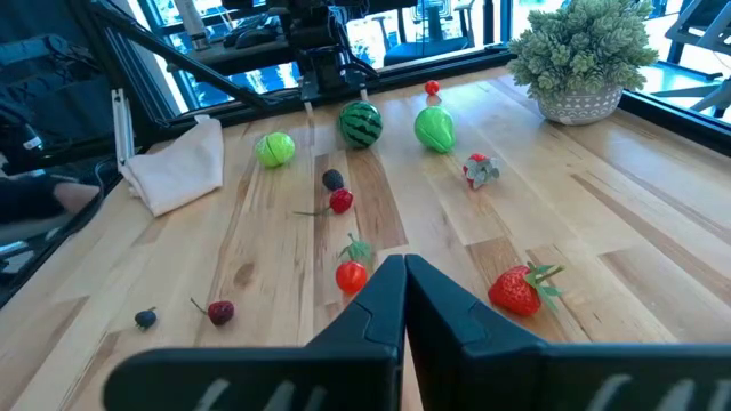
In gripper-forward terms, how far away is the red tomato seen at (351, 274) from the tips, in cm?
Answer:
About 15.7 centimetres.
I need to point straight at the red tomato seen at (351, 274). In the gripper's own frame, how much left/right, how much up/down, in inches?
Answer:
To center the red tomato seen at (351, 274) on the tool axis, the gripper moves 1.1 inches to the left and 3.8 inches down.
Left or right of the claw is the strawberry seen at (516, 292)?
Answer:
Easy: right.
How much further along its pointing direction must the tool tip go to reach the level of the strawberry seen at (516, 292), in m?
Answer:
Looks like 0.113 metres.
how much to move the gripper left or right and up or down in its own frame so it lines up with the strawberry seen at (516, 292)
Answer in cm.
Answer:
To line the gripper up with the strawberry seen at (516, 292) in its own frame, it should move 8.4 centimetres to the right and 8.3 centimetres down.
